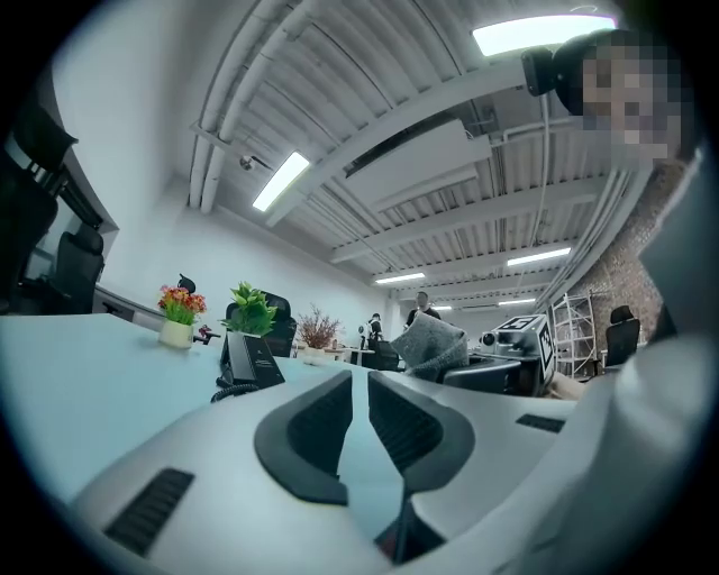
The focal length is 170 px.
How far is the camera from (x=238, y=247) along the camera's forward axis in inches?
115.39

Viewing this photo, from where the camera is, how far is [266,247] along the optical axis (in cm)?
335.5

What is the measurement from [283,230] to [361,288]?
9.240 feet

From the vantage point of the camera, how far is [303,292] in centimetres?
391.4

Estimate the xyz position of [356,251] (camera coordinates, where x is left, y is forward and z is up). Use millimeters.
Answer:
(79, 4042, 854)

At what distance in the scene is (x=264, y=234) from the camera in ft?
10.946

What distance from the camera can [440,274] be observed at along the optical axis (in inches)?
176.24

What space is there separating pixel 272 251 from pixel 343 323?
2.627m

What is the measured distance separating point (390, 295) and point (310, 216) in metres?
3.820

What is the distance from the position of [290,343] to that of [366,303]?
4124mm

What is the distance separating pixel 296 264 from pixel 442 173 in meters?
3.403

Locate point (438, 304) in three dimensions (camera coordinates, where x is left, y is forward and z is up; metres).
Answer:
(-2.878, 5.843, -0.687)

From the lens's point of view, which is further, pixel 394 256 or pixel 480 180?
pixel 394 256

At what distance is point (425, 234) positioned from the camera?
10.031ft

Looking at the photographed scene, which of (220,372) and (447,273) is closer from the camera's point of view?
(220,372)

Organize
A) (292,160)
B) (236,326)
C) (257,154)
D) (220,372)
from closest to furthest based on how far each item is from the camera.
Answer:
(220,372), (236,326), (292,160), (257,154)

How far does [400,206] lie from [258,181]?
2638 mm

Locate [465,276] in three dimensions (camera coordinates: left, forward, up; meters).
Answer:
(-3.399, 4.933, 0.301)

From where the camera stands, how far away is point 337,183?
261.1 cm

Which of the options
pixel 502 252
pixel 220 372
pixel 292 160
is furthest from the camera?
pixel 502 252

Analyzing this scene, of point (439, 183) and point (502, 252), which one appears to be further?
point (502, 252)

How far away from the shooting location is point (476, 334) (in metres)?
4.985

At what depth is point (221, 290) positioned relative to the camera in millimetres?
2651
